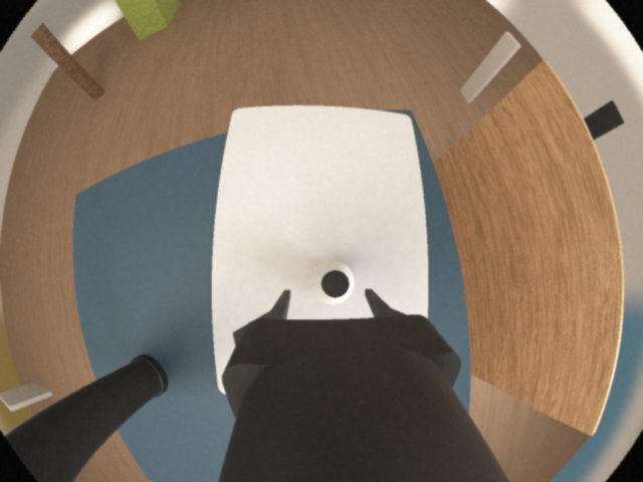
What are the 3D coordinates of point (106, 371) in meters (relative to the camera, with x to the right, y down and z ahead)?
(-0.495, 0.300, 0.307)

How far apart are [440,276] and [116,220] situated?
662mm

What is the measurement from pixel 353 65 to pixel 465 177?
1.240m

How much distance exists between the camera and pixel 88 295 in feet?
1.077

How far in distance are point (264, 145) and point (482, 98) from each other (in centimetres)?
199.8

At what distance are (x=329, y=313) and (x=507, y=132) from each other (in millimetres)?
596

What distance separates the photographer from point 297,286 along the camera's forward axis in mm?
360

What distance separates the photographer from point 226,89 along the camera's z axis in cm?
120.9

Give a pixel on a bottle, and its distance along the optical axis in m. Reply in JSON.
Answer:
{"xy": [332, 282], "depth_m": 0.244}

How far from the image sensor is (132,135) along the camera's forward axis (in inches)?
44.85

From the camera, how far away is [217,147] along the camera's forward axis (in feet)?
1.269

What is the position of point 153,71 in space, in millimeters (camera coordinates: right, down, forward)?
(-1443, -1452, 1228)

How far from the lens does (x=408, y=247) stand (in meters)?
0.378

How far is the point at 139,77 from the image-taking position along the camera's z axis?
3.994ft

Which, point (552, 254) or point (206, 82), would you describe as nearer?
point (552, 254)

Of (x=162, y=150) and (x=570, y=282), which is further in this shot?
(x=162, y=150)

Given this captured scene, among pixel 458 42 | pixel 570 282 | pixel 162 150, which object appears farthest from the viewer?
pixel 458 42

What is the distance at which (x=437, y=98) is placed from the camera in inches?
50.67
